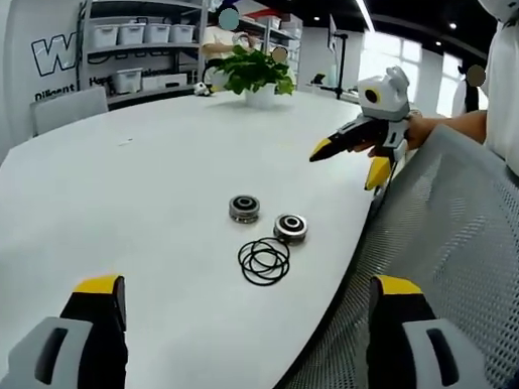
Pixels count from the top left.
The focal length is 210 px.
Question: To grasp the wheel at (x=244, y=208), what opening width is needed? Give it in inches.
Answer: 1.6 inches.

Question: Tell me the distance between the wheel at (x=244, y=208) and the potted plant at (x=258, y=68). Give it in inches.
Answer: 31.2 inches.

Question: Which is nearer to us in this shot, the potted plant at (x=258, y=68) or the wheel at (x=244, y=208)?
Answer: The wheel.

